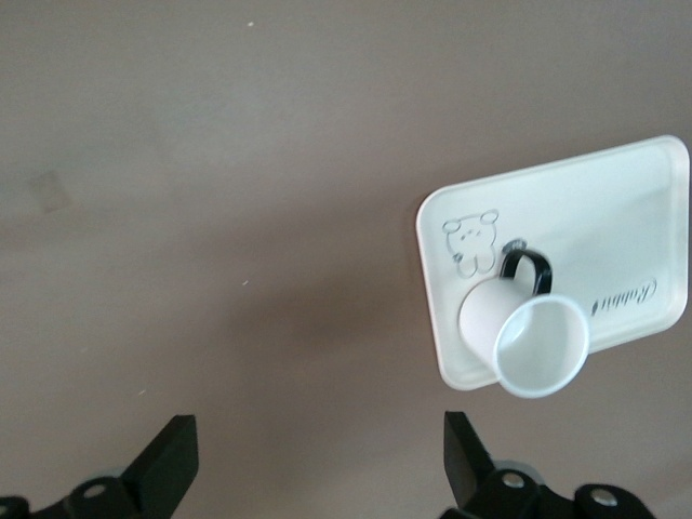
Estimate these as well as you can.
Query: How wide should I open the fingers to get around the cup located at (527,335) (inches)?
Result: 4.6
Query: What's the depth to the tray located at (603,213) (inches)?
Result: 17.5
Query: How far into the scene is the cup located at (527,335), counting from the camera (inches)?
Result: 17.9
Query: Distance, the cup located at (527,335) to the tray located at (603,213) (inches)?
Result: 6.1
